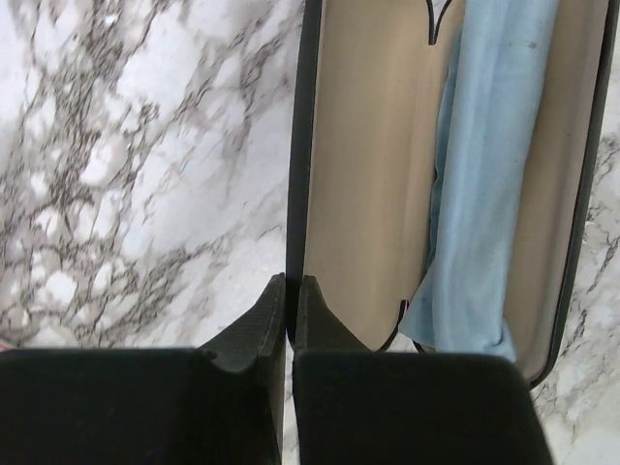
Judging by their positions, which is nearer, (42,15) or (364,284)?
(364,284)

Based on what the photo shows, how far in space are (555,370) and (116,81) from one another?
315mm

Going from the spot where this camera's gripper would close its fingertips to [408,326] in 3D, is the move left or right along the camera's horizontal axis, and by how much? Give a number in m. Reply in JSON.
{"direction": "right", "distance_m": 0.047}

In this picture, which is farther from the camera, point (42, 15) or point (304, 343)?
point (42, 15)

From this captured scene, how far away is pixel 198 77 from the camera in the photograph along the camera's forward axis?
0.223 metres

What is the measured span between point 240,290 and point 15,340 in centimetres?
16.6

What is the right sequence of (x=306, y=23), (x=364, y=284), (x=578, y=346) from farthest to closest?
(x=578, y=346), (x=364, y=284), (x=306, y=23)

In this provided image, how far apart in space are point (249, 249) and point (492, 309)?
5.61 inches

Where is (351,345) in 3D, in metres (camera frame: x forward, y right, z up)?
(0.081, 0.008, -0.023)

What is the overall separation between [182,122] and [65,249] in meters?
0.115

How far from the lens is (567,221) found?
0.125 m

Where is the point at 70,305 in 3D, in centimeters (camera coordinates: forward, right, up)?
(25.1, -16.2, -4.6)

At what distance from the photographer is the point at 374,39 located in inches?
5.59

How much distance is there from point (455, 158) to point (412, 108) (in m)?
0.031

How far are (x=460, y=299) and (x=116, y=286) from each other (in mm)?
211

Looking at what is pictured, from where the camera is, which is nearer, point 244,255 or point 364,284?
point 364,284

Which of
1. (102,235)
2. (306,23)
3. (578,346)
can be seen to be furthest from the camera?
(102,235)

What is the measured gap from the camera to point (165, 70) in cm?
22.5

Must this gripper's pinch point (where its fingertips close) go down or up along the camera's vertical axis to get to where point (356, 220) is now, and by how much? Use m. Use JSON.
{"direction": "up", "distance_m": 0.025}

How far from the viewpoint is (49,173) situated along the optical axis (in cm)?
24.1

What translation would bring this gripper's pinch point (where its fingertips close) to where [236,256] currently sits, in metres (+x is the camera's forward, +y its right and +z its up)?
(0.085, -0.040, 0.007)

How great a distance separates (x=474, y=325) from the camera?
0.463 feet

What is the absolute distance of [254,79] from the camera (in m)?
0.220

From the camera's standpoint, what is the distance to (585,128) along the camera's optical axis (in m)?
0.121

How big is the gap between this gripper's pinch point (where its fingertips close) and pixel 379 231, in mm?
40

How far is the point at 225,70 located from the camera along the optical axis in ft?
0.725

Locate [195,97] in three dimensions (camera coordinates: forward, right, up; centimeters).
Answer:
(22.5, -7.0, 8.3)
